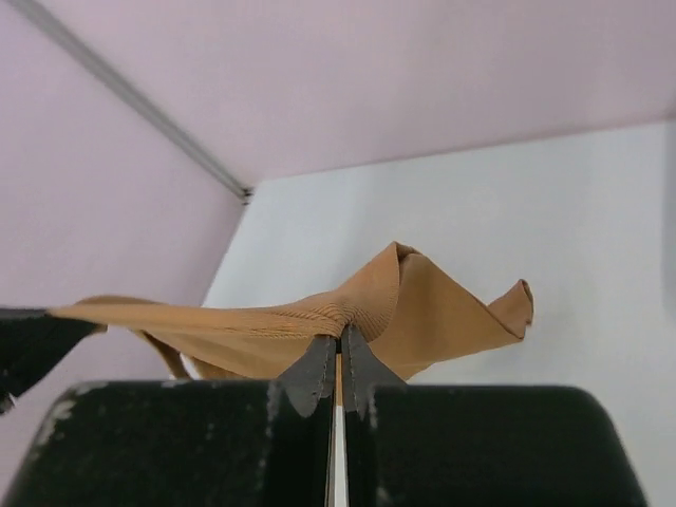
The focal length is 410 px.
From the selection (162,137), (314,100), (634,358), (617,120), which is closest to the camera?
(634,358)

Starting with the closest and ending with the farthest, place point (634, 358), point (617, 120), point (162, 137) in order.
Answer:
point (634, 358), point (617, 120), point (162, 137)

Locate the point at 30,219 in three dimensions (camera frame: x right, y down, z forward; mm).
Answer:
(-558, -48, 742)

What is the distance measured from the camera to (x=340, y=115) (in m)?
0.766

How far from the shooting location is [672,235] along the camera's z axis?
483 mm

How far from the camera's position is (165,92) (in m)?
0.844

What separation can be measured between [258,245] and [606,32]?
2.215ft

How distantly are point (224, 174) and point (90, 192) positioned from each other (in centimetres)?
32.3

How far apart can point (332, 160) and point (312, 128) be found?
0.098m

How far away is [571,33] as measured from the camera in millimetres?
522

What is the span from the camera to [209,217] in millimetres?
1067

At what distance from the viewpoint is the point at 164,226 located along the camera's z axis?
3.153ft

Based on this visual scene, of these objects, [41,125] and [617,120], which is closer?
[617,120]

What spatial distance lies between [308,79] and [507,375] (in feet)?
1.827

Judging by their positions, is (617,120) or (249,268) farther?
(249,268)

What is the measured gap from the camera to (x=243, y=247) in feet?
2.925

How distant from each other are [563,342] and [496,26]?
41.6cm

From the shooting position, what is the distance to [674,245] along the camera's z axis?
477 millimetres

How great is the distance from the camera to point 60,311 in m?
0.361

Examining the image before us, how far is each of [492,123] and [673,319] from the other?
0.393 m

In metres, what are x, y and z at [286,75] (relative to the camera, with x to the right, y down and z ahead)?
(-0.088, -0.296, 0.713)

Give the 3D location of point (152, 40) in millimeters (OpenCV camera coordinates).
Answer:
(-325, -361, 723)
